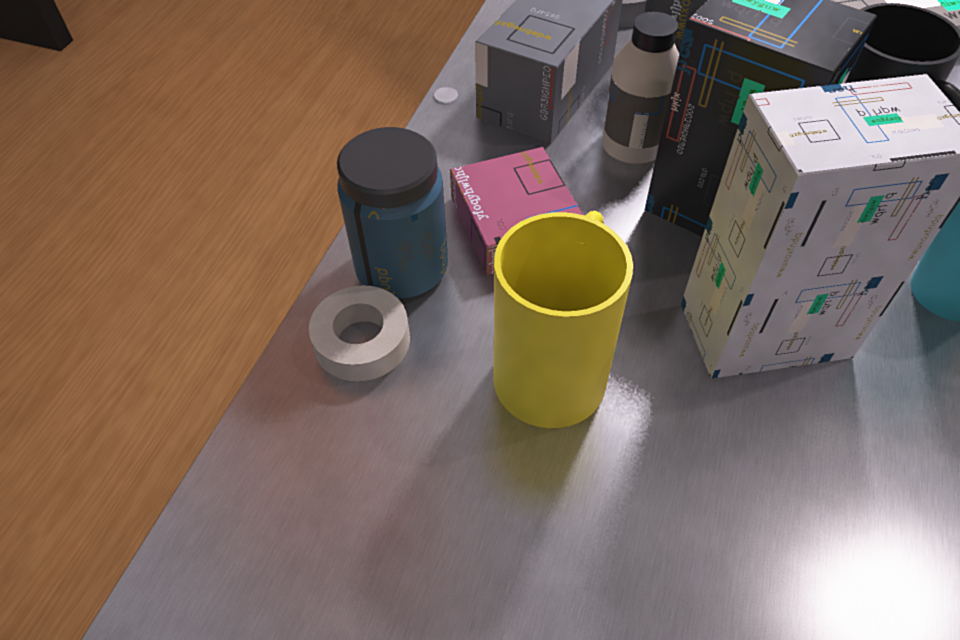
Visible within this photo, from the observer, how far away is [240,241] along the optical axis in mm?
1580

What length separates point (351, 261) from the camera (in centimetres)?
53.3

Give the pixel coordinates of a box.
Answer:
(820,220)

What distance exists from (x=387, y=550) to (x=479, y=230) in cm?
21.6

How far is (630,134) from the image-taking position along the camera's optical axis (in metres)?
0.570

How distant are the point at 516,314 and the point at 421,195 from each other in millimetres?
110

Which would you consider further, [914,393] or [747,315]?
[914,393]

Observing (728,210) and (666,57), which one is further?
(666,57)

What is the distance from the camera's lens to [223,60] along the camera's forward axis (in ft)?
6.456

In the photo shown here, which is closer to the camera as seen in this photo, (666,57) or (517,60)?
(666,57)

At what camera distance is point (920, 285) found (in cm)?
50.0

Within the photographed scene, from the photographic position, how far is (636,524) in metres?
0.415

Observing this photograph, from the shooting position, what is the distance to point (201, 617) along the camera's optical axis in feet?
1.271

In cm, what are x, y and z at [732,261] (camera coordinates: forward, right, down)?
(41.7, 13.9, -3.2)

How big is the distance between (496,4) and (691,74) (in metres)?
0.331

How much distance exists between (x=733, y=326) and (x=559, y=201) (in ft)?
0.515

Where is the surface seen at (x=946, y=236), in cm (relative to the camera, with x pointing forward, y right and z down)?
(46.4, 28.6, -5.1)

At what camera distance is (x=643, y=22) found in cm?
52.4
